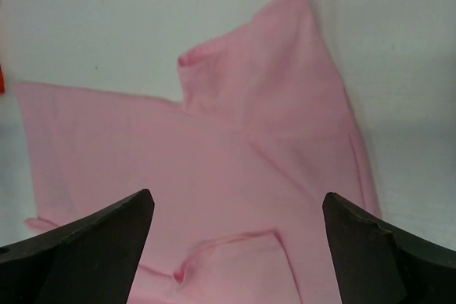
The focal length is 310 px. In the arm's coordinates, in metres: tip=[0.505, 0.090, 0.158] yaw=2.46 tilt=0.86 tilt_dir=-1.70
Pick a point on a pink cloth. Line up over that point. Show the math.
Pink cloth: pixel (238, 162)
Where the gripper would land: (326, 157)
Gap right in the image ≈ -0.090 m
Gap up in the image ≈ -0.013 m
Image right, in the arm's axes = (cos(yaw), sin(yaw)) = (cos(2.46), sin(2.46)) = (-0.777, 0.630)
Image up, in the arm's axes = (-sin(yaw), cos(yaw)) = (-0.630, -0.777)
Move = gap right * image right + gap up * image up = -0.090 * (-0.777, 0.630) + (-0.013) * (-0.630, -0.777) = (0.078, -0.047) m
New position = tip + move = (0.505, 0.090) + (0.078, -0.047) = (0.583, 0.043) m
Length of the move = sqrt(0.078^2 + (-0.047)^2) = 0.091 m
Lined up before moving (within 0.02 m)? 0.091 >= 0.02, so no
